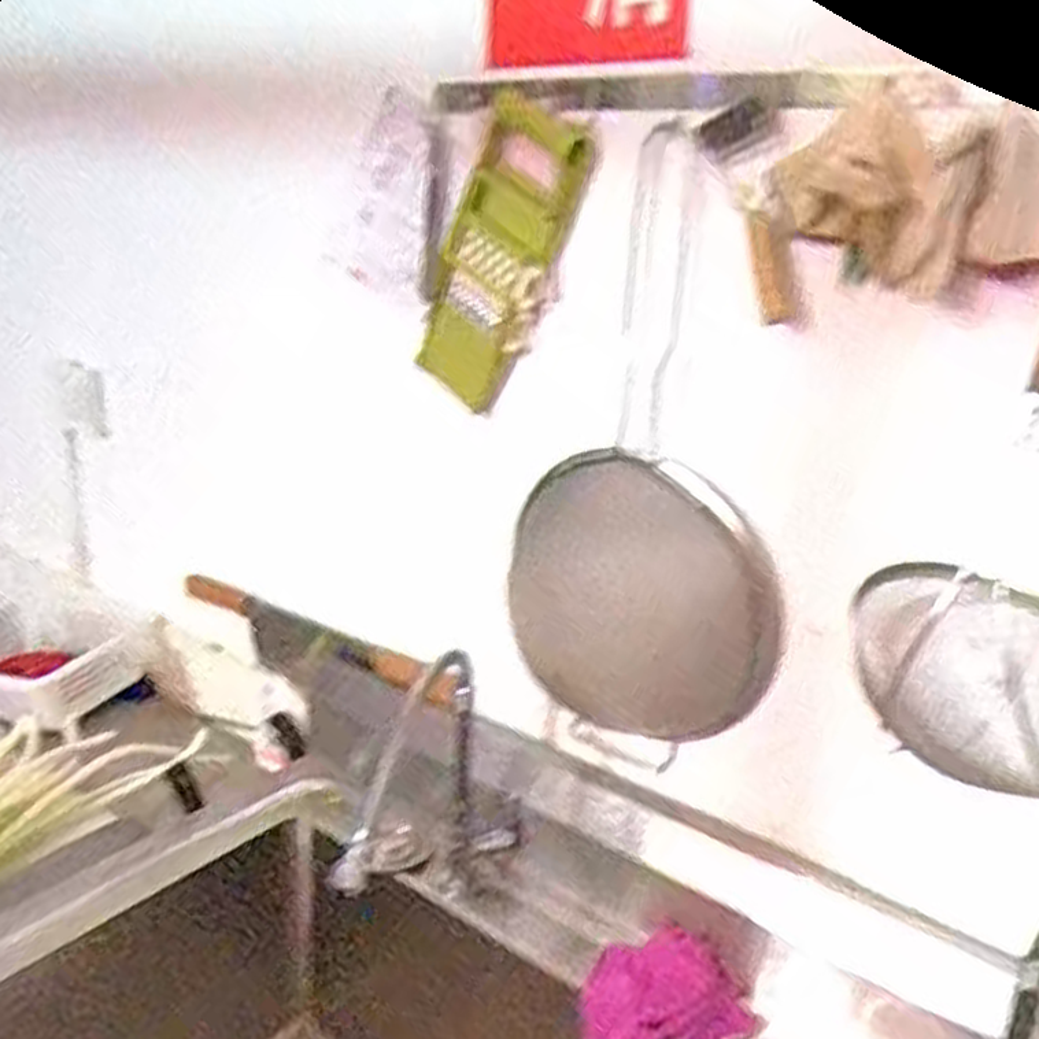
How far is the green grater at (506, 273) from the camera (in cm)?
93.9
